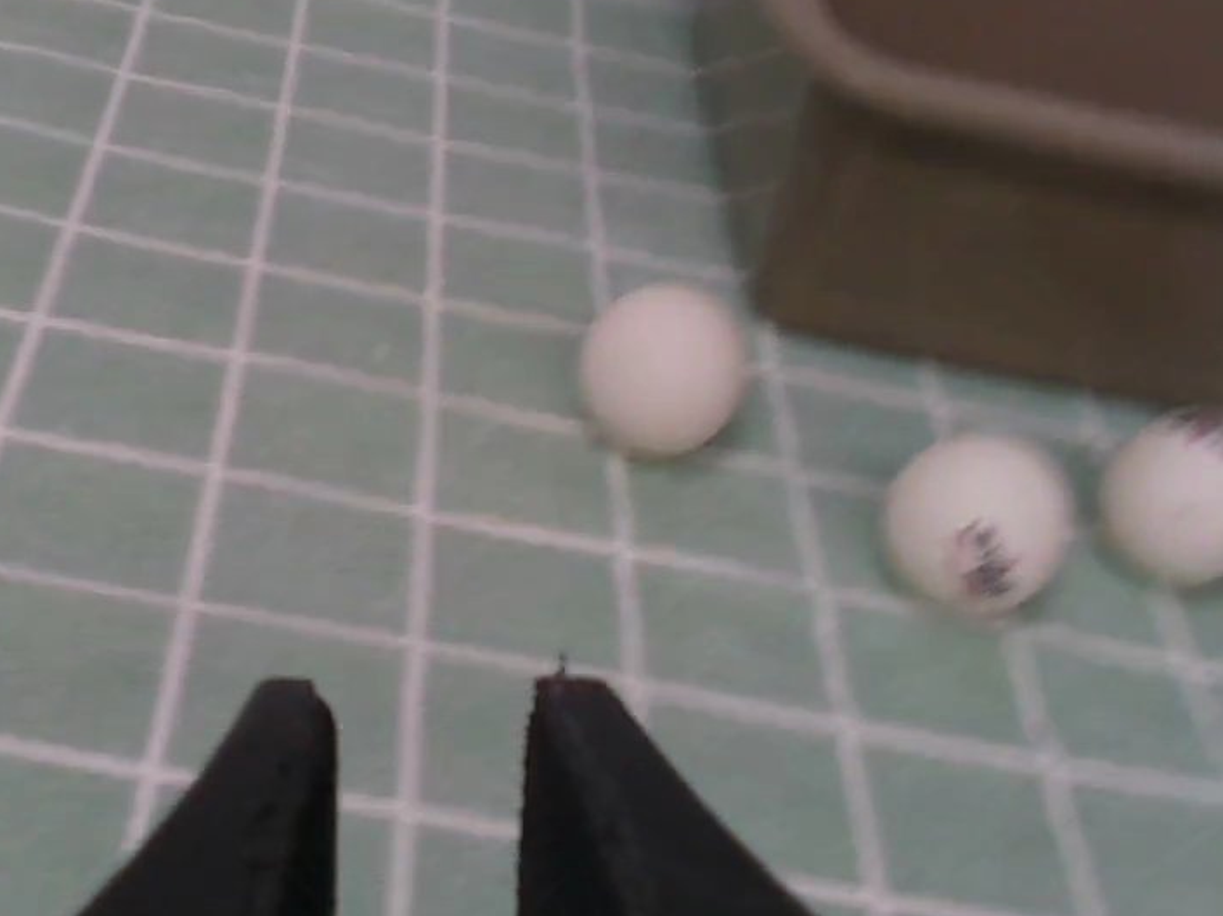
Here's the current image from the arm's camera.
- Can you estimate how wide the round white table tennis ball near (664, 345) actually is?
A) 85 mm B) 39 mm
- B)
